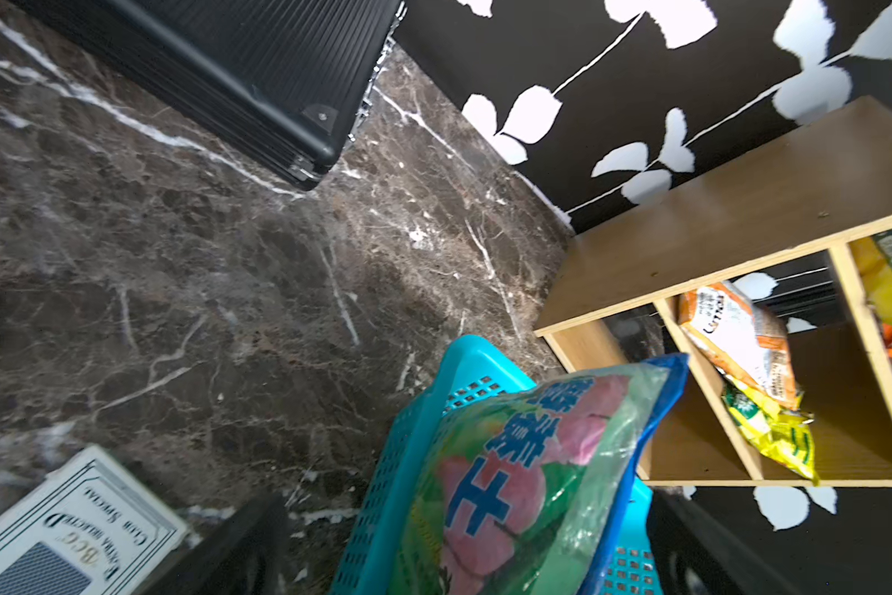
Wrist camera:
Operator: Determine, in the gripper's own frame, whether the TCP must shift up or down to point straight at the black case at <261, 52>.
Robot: In gripper coordinates, the vertical direction toward the black case at <261, 52> is up.
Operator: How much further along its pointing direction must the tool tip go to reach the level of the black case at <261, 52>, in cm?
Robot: About 25.4 cm along the axis.
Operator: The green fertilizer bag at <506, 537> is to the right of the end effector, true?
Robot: yes
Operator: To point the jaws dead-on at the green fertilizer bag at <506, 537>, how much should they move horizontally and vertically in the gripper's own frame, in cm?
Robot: Go 1.3 cm to the right and 3.7 cm down.
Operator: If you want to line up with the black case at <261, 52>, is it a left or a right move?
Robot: It's left for the black case at <261, 52>.
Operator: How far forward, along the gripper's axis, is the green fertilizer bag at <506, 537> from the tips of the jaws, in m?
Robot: It's 0.017 m.
